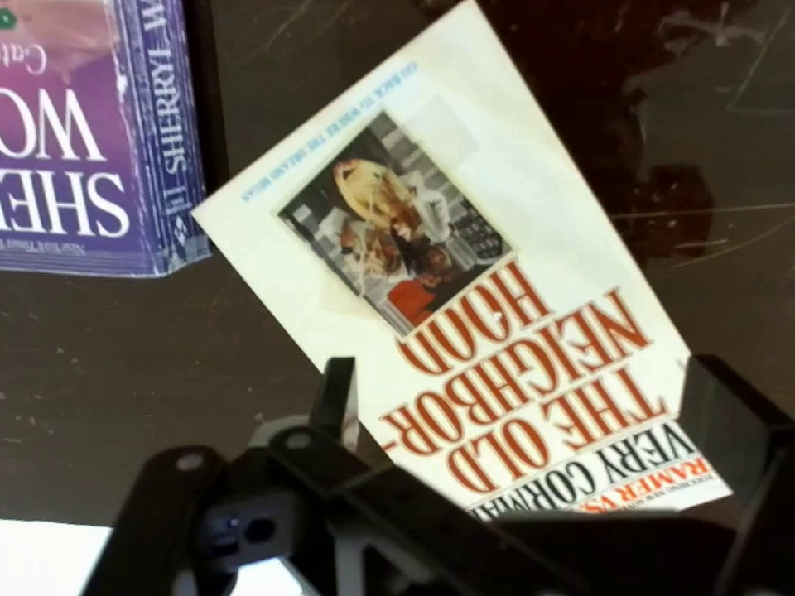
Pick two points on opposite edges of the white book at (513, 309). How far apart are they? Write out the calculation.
Physical span ~ 10.6 cm
Opposite edges: (363, 424), (616, 232)
Span in pixels = sqrt((616 - 363)**2 + (424 - 232)**2) = 318 px
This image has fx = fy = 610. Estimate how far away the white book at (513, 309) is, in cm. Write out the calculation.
Distance = focal length * physical span / span in pixels = 610 * 10.6 / 318 = 20.3 cm
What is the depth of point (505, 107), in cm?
16.7
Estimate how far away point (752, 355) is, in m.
0.204
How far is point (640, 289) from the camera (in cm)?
18.2
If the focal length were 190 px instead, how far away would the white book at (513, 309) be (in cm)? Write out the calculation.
Distance = focal length * physical span / span in pixels = 190 * 10.6 / 318 = 6.3 cm
